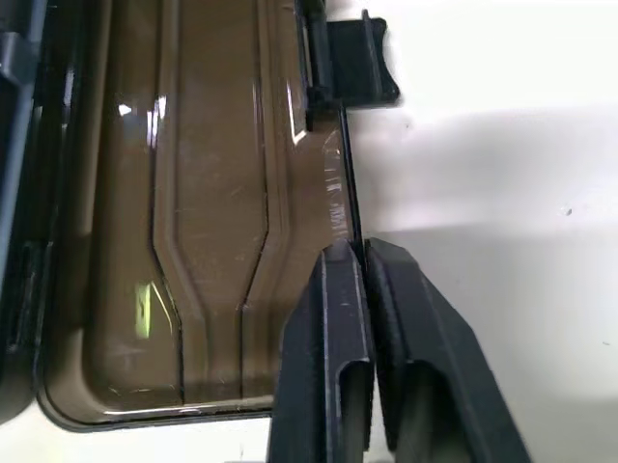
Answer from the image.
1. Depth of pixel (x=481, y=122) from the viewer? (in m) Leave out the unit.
0.124
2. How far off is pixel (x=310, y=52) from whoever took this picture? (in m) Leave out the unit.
0.119
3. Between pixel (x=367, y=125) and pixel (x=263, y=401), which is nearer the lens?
pixel (x=263, y=401)
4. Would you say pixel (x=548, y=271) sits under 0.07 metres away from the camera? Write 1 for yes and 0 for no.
0
